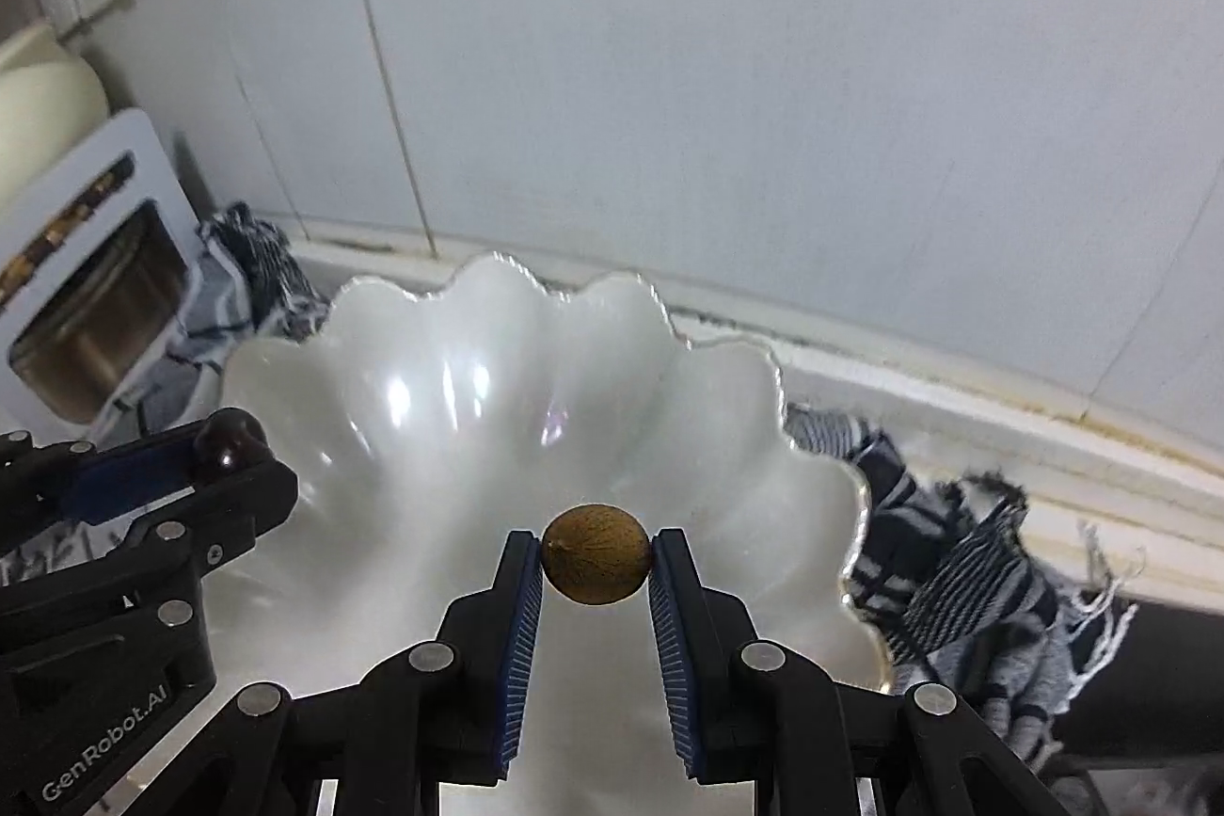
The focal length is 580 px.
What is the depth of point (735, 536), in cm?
21.2
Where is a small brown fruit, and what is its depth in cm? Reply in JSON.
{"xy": [595, 554], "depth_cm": 11.0}
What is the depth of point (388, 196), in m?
0.279
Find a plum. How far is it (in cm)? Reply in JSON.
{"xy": [230, 439], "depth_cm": 13.9}
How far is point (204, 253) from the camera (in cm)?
30.8
